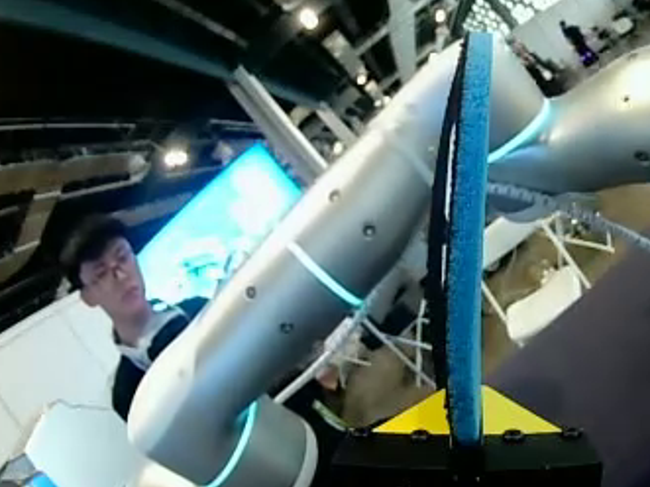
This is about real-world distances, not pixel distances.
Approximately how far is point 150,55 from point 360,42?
13.761 feet

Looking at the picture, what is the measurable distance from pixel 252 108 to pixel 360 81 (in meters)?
2.187

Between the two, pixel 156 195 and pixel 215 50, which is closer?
pixel 215 50

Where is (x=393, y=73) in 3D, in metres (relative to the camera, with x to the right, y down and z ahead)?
(1.164, -3.257, 7.433)

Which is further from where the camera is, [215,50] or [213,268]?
[215,50]

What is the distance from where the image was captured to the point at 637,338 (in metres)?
0.581

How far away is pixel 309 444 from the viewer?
0.373 meters

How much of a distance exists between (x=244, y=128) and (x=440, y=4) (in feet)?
14.314

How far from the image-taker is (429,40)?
7084mm

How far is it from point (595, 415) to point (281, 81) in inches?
307.75

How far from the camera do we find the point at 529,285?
8.945 feet

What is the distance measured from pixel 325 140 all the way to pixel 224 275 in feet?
20.420

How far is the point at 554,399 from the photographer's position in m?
0.667

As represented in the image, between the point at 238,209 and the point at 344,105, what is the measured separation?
6320 millimetres

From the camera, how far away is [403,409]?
2.876m

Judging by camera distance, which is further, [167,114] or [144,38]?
[167,114]

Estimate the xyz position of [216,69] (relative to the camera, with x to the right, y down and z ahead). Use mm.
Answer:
(-1947, -2726, 6252)

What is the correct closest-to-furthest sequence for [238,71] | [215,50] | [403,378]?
[403,378] < [215,50] < [238,71]

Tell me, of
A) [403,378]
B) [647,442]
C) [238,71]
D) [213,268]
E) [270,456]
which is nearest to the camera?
[270,456]

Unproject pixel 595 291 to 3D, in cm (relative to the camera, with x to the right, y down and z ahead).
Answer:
(61.9, 11.8, 80.5)

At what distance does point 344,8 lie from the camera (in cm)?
694.0

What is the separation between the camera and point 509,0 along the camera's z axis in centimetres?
626.9

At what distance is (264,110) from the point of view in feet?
22.532
